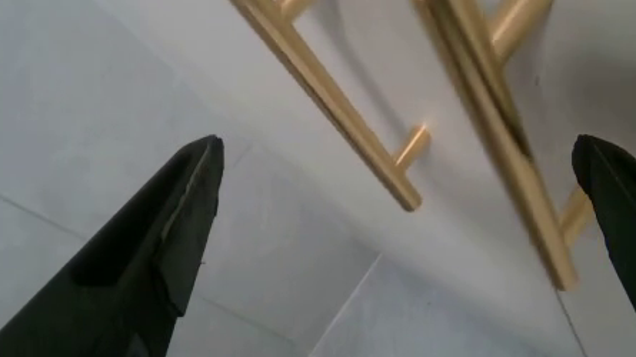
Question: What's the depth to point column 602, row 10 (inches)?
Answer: 4.1

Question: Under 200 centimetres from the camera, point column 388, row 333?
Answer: yep

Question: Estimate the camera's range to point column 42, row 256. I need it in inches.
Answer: 21.4

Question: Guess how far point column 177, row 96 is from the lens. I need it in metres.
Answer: 0.565

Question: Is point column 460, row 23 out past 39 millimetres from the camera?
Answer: yep

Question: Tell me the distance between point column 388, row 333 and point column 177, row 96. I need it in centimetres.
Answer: 51.6

